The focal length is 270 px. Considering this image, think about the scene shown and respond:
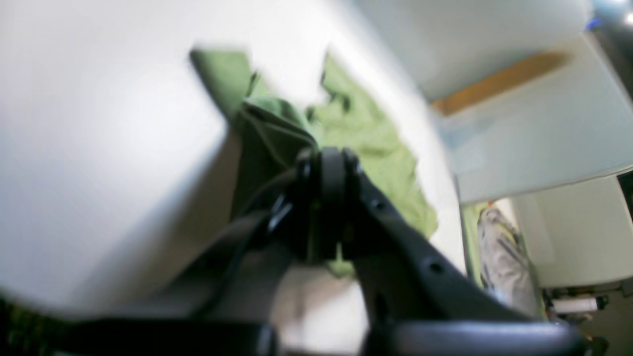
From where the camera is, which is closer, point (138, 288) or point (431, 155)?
point (138, 288)

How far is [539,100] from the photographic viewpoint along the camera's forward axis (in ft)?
2.513

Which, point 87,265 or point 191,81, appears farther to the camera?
point 191,81

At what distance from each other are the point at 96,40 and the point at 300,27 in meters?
0.336

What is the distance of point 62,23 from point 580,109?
100.6 centimetres

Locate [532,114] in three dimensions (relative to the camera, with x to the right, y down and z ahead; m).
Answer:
(0.607, -0.189, 0.766)

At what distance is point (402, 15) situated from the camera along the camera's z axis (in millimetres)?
701

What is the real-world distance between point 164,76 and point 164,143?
0.078 m

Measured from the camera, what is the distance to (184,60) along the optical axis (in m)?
0.309

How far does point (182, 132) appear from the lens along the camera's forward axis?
0.282 m

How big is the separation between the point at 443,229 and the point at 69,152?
695mm

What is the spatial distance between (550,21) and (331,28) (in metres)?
0.557

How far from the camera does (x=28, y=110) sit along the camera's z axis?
0.202m

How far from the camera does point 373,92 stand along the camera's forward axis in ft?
2.048

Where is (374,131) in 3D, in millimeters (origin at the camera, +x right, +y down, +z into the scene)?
(111, -104, 565)

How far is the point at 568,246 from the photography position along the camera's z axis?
125.2 cm

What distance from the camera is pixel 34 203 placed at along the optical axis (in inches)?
7.42

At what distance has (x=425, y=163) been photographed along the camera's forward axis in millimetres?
716

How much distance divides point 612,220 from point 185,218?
1695 millimetres

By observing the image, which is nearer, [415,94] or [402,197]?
[402,197]

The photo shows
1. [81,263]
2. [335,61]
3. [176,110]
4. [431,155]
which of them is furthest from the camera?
[431,155]

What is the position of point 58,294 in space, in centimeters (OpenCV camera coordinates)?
(-18.2, 7.9, 18.3)

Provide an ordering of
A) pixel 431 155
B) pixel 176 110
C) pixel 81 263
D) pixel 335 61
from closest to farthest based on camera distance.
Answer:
pixel 81 263
pixel 176 110
pixel 335 61
pixel 431 155
